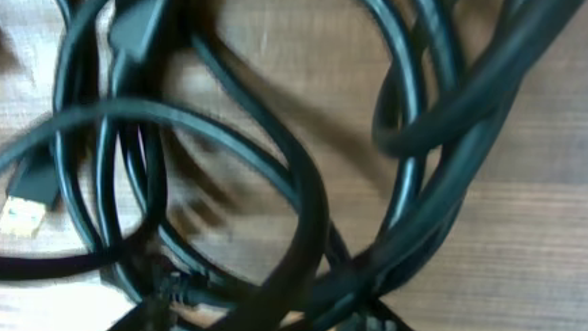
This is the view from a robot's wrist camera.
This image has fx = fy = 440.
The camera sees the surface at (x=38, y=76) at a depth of 5.4 in.
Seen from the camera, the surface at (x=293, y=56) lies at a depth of 5.0 in.
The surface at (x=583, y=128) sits 4.8 in from the camera.
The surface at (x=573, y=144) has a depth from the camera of 4.9 in.
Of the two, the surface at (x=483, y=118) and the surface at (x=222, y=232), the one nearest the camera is the surface at (x=483, y=118).
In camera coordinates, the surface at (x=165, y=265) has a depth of 5.5 in.
